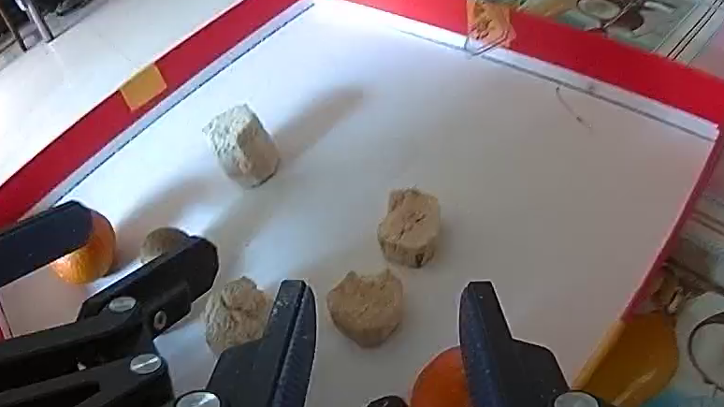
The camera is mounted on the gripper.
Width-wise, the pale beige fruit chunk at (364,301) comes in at 0.024 m.
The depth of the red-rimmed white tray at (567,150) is 0.217 m.
